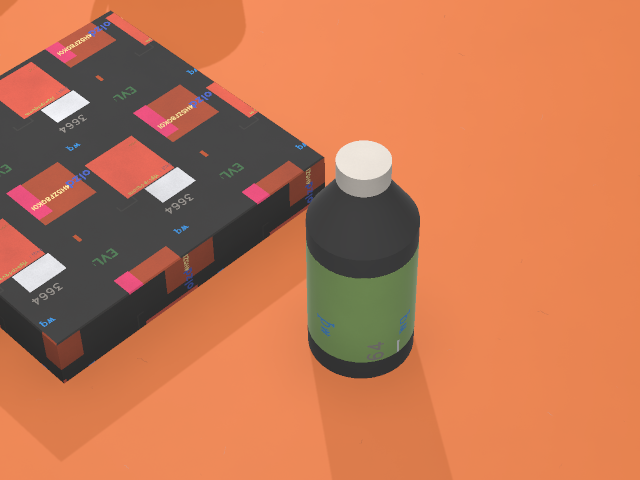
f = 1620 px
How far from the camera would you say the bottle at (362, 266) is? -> 870 mm
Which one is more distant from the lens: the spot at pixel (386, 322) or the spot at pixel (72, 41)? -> The spot at pixel (72, 41)
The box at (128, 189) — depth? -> 997 mm
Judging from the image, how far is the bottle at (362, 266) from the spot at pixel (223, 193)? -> 155 mm
